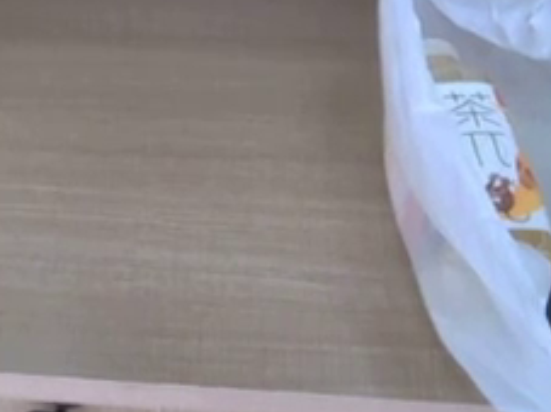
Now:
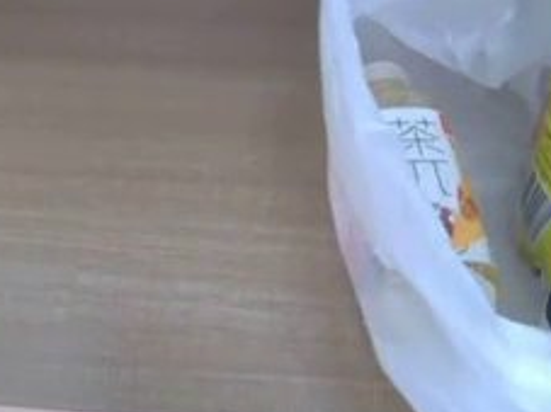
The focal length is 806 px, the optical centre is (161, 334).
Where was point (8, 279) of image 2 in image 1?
[68, 255]
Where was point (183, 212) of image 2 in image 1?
[236, 188]
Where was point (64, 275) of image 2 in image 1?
[122, 250]
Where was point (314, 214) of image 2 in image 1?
[365, 189]
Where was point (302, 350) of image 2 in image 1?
[361, 320]
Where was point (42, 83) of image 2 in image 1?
[89, 64]
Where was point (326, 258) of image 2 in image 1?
[380, 231]
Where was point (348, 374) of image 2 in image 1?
[407, 343]
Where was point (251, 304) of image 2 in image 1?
[308, 276]
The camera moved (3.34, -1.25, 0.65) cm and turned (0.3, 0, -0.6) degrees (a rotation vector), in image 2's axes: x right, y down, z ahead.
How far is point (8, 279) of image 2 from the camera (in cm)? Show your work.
Same point in image 1: (68, 255)
Lens distortion: small
With the camera's turn undone = (68, 255) rotated by (-0.3, 0, 0.6) degrees = (69, 258)
Disparity in x = 69 - 8 = 61 px
Pixels from centre = 69 - 161 = -92 px
Depth = (focal length · move right - pixels from centre · move ahead) / disparity = (806 · 3.34 - (-92) · 0.65) / 61 = (2692.04 - (-59.8)) / 61 = 2751.84 / 61 = 45.1 cm
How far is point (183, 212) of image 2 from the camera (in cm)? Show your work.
Same point in image 1: (236, 188)
Lens distortion: small
With the camera's turn undone = (236, 188) rotated by (-0.3, 0, 0.6) degrees = (237, 193)
Disparity in x = 237 - 183 = 54 px
Pixels from centre = 237 - 161 = 76 px
Depth = (focal length · move right - pixels from centre · move ahead) / disparity = (806 · 3.34 - 76 · 0.65) / 54 = (2692.04 - 49.4) / 54 = 2642.64 / 54 = 48.9 cm
